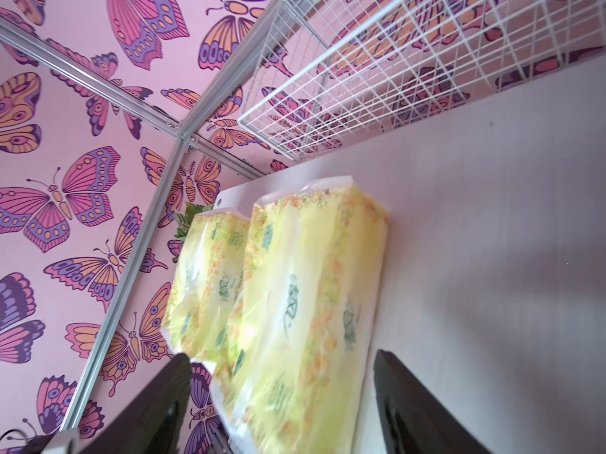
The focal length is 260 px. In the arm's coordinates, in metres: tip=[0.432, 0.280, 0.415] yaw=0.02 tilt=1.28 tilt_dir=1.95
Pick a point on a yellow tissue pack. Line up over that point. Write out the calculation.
Yellow tissue pack: at (303, 306)
Going straight down, the gripper lands at: (315, 373)
Error right in the picture ≈ -0.002 m
Error up in the picture ≈ 0.025 m
Picture right, in the arm's axes = (cos(yaw), sin(yaw)) = (cos(0.02), sin(0.02)) = (1.000, 0.020)
Picture up, in the arm's axes = (-sin(yaw), cos(yaw)) = (-0.020, 1.000)
Move = error right × picture right + error up × picture up = -0.002 × (1.000, 0.020) + 0.025 × (-0.020, 1.000) = (-0.003, 0.025) m
New position = tip + move = (0.432, 0.280) + (-0.003, 0.025) = (0.429, 0.305) m
Length of the move = √((-0.003)² + 0.025²) = 0.025 m
Already lined up (within 0.02 m)? 0.025 ≥ 0.02, so no
